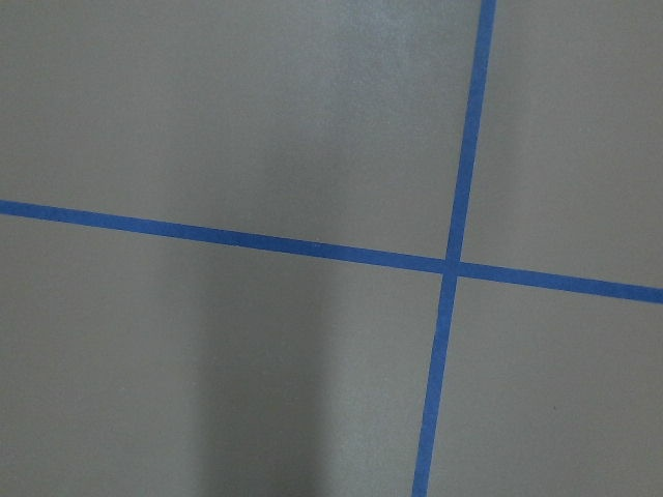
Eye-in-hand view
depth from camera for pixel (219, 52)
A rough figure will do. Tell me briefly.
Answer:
The estimated depth of pixel (219, 52) from the camera is 13 inches.
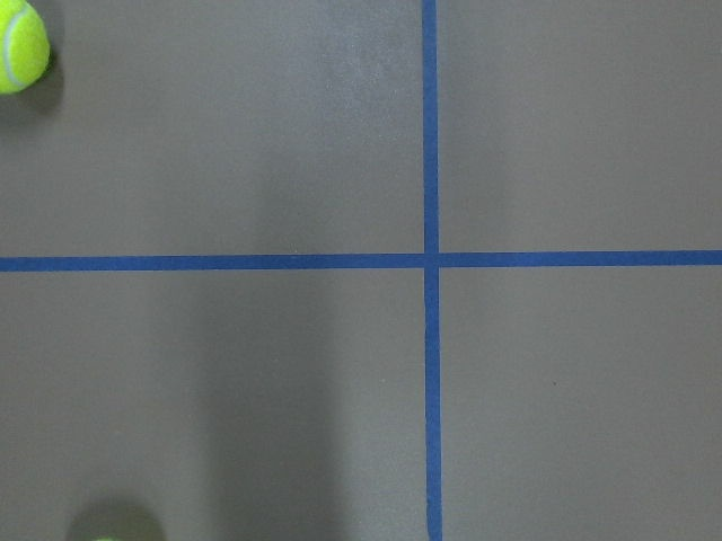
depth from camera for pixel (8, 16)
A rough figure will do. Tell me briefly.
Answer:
The estimated depth of pixel (8, 16) from the camera is 12 inches.
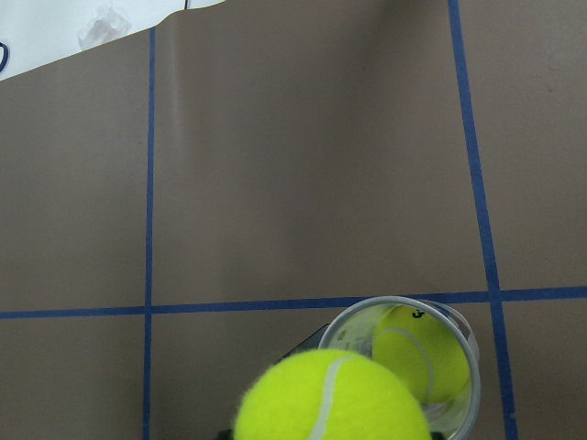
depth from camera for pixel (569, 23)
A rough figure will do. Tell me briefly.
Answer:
The estimated depth of pixel (569, 23) from the camera is 16 inches.
